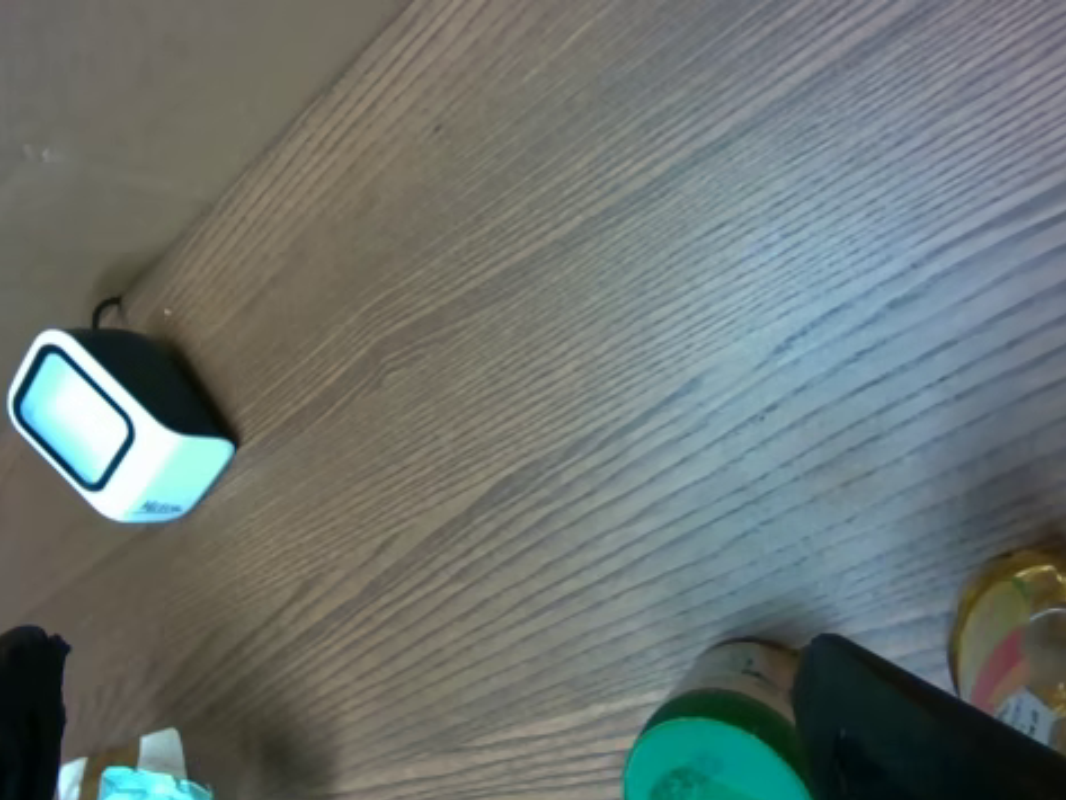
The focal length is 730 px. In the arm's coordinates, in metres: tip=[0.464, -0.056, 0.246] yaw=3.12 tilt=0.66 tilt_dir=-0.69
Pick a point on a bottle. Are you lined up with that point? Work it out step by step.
Bottle: at (1055, 672)
Going straight down, the gripper lands at: (762, 467)
Offset right in the picture ≈ 0.088 m
Offset up in the picture ≈ -0.042 m
Picture right, in the arm's axes = (cos(yaw), sin(yaw)) = (cos(3.12), sin(3.12)) = (-1.000, 0.022)
Picture up, in the arm's axes = (-sin(yaw), cos(yaw)) = (-0.022, -1.000)
Move = offset right × picture right + offset up × picture up = 0.088 × (-1.000, 0.022) + (-0.042) × (-0.022, -1.000) = (-0.087, 0.044) m
New position = tip + move = (0.464, -0.056) + (-0.087, 0.044) = (0.377, -0.012) m
Length of the move = √((-0.087)² + 0.044²) = 0.097 m
Lined up (within 0.02 m)? 0.097 ≥ 0.02, so no
